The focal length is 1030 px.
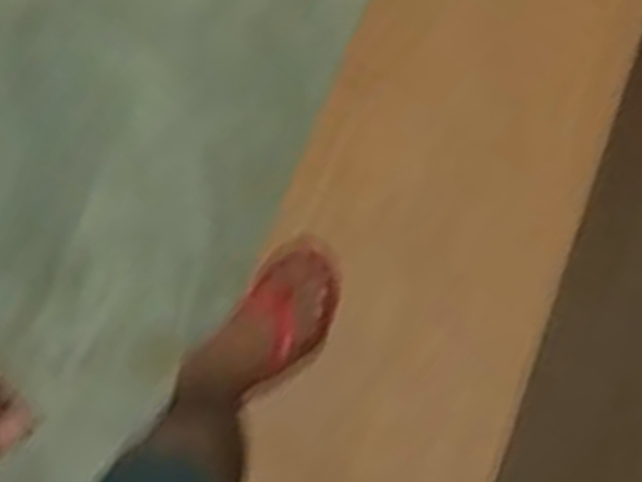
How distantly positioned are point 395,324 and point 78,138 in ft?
1.72

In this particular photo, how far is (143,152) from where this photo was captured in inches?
58.90

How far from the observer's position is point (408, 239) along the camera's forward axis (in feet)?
5.09

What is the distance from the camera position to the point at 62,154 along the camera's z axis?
146.4 cm

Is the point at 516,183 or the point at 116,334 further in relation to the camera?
the point at 516,183

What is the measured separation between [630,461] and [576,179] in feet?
1.33

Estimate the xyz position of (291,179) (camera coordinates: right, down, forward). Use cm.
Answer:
(-4.7, -9.2, 154.7)

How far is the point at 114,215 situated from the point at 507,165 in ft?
1.94

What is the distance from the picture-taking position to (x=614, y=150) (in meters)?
1.72

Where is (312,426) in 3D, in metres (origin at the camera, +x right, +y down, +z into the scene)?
(-0.018, 0.253, 1.475)

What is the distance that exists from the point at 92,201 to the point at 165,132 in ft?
0.49

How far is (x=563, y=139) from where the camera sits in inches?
65.13

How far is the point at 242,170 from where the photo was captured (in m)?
1.53

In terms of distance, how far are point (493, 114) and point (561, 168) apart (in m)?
0.13

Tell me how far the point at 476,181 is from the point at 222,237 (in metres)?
0.39

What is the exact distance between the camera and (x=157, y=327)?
1.46 metres

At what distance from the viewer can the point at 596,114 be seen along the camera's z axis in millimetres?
1682

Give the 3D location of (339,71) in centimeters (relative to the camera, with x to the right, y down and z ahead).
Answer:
(2.6, -26.3, 161.1)

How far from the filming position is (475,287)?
1.56m
